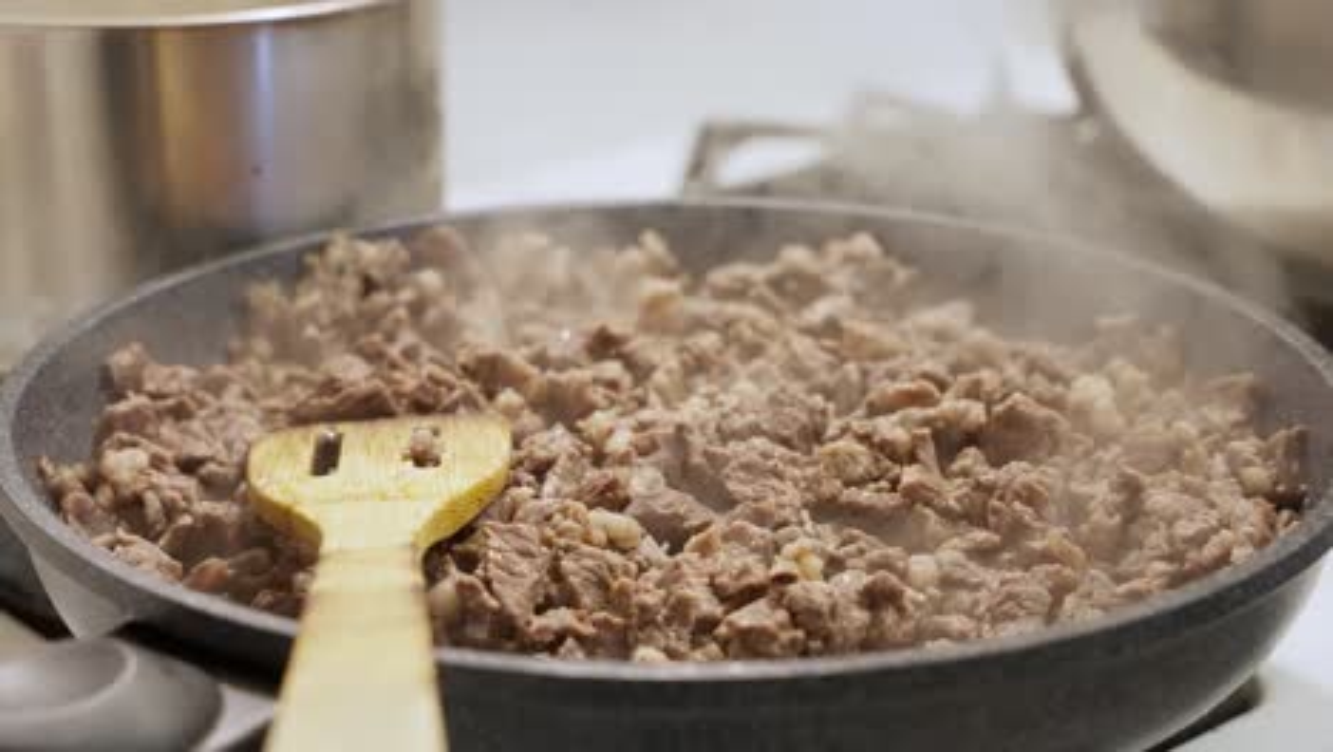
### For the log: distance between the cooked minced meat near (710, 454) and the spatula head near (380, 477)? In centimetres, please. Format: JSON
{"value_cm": 8.0}

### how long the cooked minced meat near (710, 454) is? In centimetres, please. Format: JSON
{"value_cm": 28.4}

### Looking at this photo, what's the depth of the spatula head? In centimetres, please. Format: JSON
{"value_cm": 65.3}

